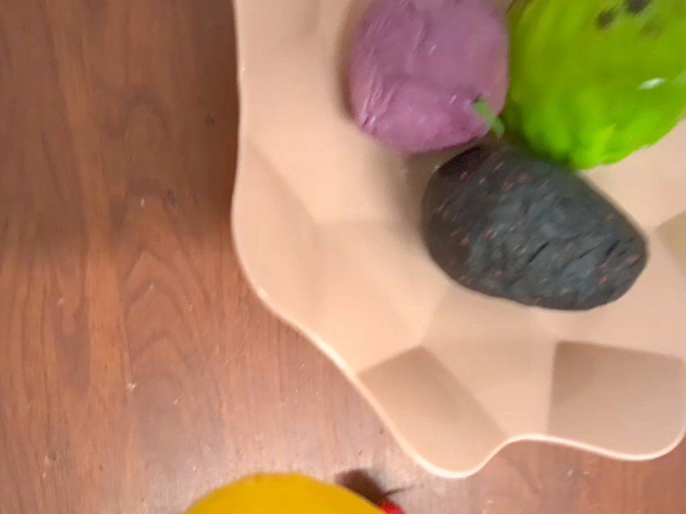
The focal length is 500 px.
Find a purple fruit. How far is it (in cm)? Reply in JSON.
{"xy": [431, 43], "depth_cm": 17.1}
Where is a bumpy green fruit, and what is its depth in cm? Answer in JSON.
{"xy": [624, 24], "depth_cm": 16.5}
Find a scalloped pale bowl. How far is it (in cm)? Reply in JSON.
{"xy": [476, 371], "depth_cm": 21.2}
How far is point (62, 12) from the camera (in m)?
0.20
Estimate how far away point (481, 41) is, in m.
0.17
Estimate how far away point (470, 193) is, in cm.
18.5
